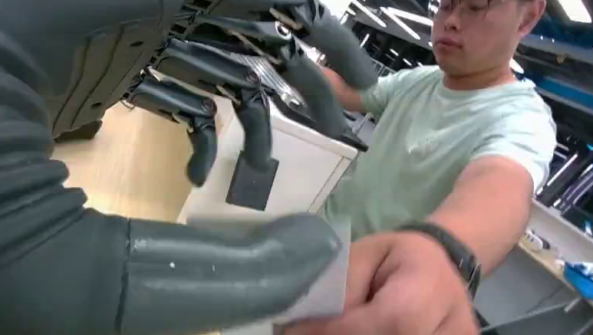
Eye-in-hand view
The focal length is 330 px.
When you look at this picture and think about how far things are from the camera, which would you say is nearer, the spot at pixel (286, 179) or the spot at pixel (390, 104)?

the spot at pixel (286, 179)

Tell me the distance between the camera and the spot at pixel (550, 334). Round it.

198 centimeters

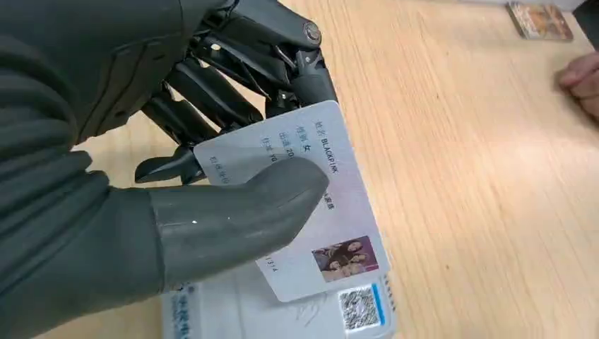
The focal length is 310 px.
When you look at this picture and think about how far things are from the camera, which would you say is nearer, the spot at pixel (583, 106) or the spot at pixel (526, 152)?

the spot at pixel (526, 152)

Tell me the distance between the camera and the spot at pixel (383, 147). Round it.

24 centimeters

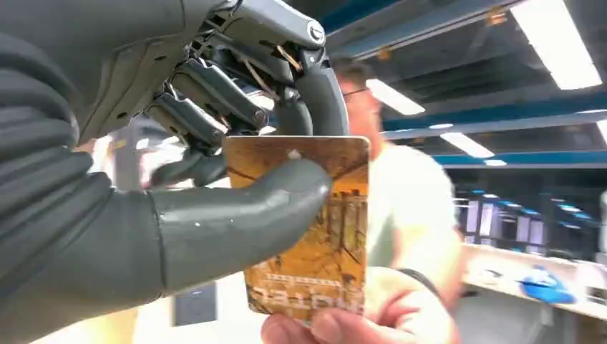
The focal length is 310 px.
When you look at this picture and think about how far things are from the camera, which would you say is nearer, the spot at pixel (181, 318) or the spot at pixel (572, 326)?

the spot at pixel (181, 318)

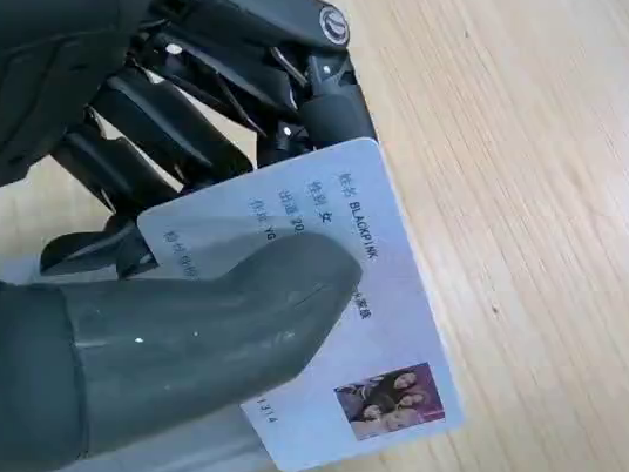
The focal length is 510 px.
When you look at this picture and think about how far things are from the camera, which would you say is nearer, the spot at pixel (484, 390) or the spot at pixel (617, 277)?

the spot at pixel (484, 390)

